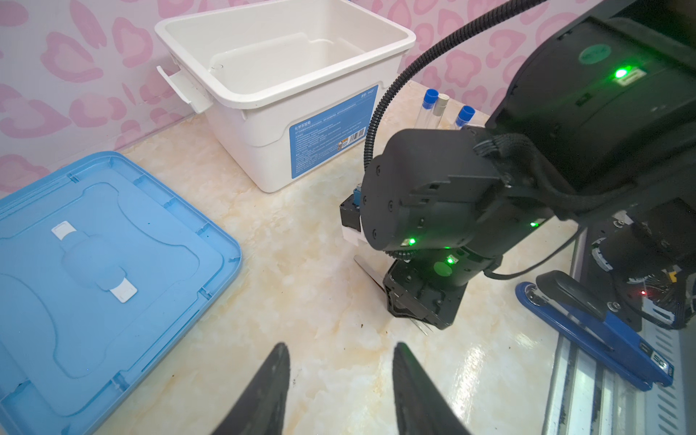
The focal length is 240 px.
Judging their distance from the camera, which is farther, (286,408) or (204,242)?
(204,242)

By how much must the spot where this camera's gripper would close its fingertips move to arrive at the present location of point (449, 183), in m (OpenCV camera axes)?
(0.056, -0.066, 0.027)

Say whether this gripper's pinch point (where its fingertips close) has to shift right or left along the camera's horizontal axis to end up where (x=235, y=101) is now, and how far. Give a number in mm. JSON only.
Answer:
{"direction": "left", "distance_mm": 105}

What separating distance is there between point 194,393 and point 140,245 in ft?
0.644

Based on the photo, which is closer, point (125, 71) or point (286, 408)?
point (286, 408)

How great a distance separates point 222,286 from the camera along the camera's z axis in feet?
0.982

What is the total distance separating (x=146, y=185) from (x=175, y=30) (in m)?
0.219

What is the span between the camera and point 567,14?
0.477 metres

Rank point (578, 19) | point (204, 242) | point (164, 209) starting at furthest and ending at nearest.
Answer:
point (164, 209) → point (204, 242) → point (578, 19)

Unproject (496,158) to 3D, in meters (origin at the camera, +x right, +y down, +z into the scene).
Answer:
(0.088, -0.030, 0.136)

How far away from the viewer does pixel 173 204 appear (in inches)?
14.65

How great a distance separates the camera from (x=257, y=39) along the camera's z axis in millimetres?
430

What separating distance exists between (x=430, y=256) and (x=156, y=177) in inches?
17.34

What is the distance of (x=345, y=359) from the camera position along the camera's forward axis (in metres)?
0.282

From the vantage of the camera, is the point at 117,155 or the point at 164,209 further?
the point at 117,155

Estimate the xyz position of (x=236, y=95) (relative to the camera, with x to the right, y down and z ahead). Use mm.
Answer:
(-106, -119, 255)

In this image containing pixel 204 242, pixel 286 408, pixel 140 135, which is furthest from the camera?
pixel 140 135

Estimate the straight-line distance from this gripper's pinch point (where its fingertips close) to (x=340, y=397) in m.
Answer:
0.212

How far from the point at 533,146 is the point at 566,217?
3.8 centimetres

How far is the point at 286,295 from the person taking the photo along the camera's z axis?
1.038ft

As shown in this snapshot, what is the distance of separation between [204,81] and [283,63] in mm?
270

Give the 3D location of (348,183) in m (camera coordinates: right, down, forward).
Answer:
(0.018, -0.056, 0.435)

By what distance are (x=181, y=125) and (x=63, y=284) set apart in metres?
0.310

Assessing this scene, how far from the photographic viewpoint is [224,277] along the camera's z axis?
0.320 meters

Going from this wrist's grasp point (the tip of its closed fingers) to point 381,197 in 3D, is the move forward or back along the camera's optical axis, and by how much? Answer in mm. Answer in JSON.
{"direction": "forward", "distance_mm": 58}

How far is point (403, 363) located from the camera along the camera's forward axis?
0.080 metres

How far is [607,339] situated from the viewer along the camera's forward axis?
286 mm
